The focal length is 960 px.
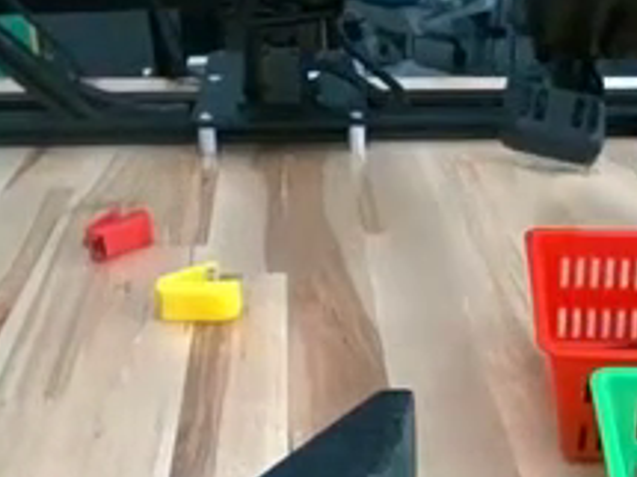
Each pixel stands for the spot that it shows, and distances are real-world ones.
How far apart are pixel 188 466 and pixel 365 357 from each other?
105 millimetres

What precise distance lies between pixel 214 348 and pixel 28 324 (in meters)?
0.094

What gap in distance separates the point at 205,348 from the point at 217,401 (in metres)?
0.048

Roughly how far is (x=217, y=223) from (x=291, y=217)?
0.045 meters

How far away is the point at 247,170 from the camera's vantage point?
0.692m

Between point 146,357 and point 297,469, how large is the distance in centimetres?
38.6

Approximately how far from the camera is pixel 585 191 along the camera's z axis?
0.644 metres

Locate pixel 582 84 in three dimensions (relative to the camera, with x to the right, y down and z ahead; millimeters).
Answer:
(146, -86, 521)

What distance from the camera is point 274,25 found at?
0.724 meters

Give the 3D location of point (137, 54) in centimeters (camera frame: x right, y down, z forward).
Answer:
(-20.1, -21.1, 117.3)

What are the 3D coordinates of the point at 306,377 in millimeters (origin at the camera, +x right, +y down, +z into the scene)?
(-4, 63, 440)

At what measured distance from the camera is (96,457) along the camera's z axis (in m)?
0.393

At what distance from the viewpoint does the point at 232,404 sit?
42.3 cm

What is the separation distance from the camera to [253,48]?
0.731 meters

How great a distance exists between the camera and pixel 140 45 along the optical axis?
1.165 metres

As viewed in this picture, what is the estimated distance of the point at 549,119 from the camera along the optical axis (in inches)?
20.35

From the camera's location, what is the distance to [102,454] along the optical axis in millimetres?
395
